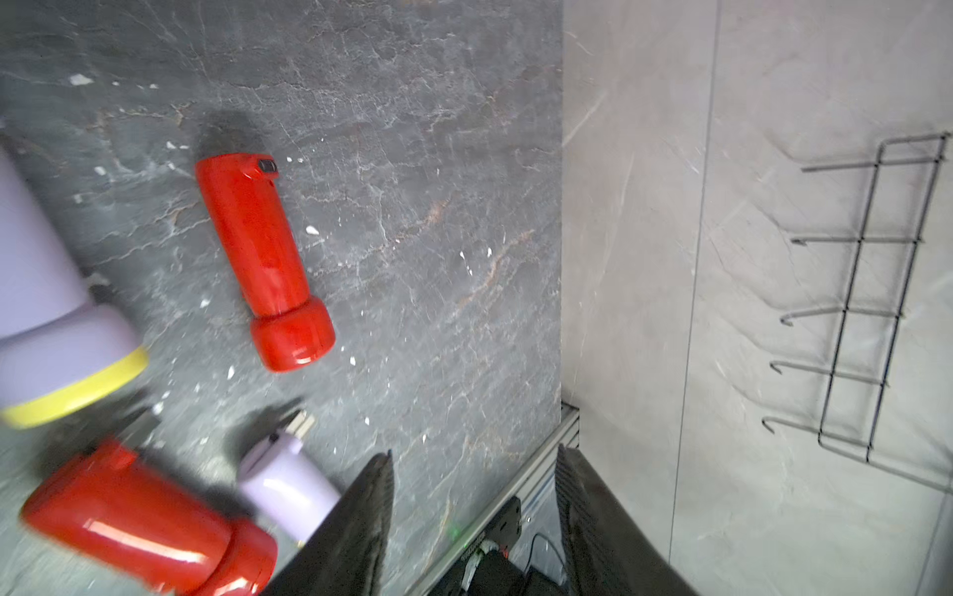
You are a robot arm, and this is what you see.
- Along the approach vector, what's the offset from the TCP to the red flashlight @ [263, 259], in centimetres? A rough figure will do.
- 11 cm
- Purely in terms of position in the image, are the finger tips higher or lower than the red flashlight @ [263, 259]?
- Lower
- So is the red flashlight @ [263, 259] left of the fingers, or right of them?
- Left
